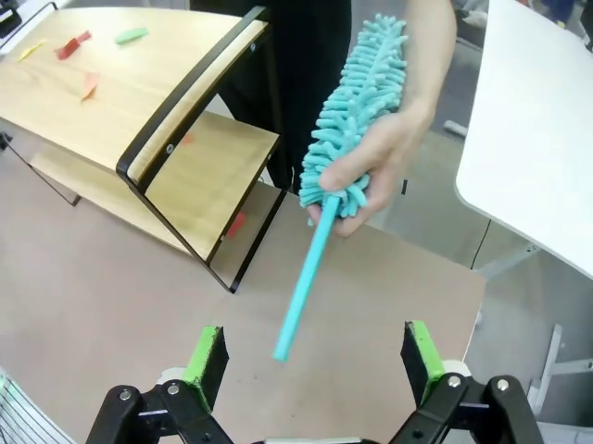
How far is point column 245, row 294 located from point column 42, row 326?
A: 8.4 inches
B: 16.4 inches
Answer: B
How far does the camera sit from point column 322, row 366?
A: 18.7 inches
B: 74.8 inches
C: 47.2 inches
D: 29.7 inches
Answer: A
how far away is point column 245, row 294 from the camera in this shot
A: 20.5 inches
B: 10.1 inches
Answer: A
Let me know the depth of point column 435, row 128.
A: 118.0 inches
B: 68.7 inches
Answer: B
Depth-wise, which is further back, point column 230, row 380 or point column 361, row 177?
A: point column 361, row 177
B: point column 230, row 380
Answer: B
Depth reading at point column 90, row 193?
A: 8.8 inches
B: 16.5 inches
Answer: B
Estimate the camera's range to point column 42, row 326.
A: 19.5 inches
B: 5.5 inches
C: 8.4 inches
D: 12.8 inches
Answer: A
